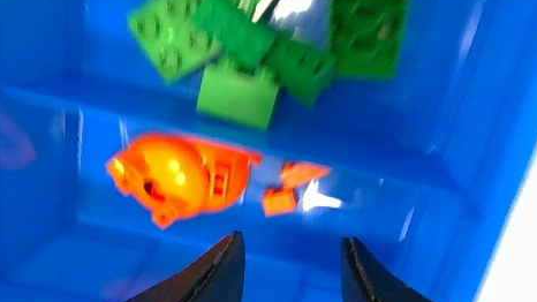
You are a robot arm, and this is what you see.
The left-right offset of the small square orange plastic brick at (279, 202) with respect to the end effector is 0.4 in to the left.
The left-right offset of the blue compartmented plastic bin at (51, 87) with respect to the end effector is 4.0 in to the left.
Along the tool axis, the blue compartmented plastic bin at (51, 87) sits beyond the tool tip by 2.7 in.
